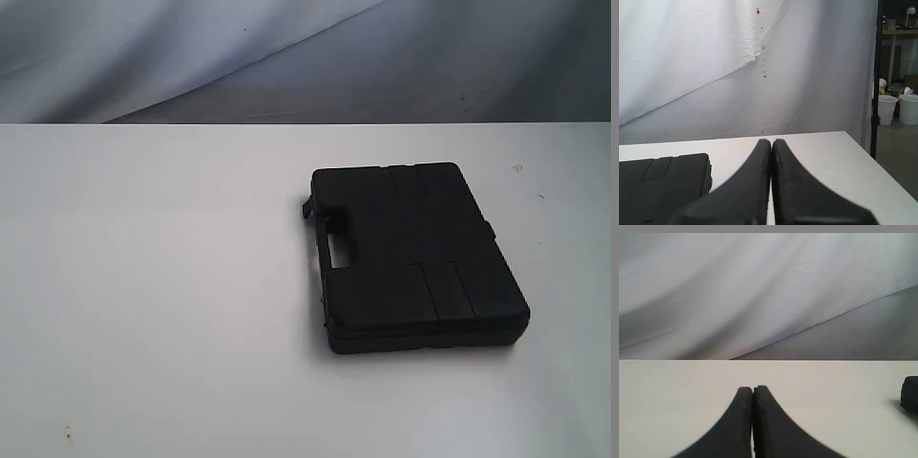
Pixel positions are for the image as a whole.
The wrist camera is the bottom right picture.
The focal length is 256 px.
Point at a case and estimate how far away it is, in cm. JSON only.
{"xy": [909, 394], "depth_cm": 45.6}
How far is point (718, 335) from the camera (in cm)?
95.3
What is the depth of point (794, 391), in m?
0.567
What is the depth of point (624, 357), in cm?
97.9
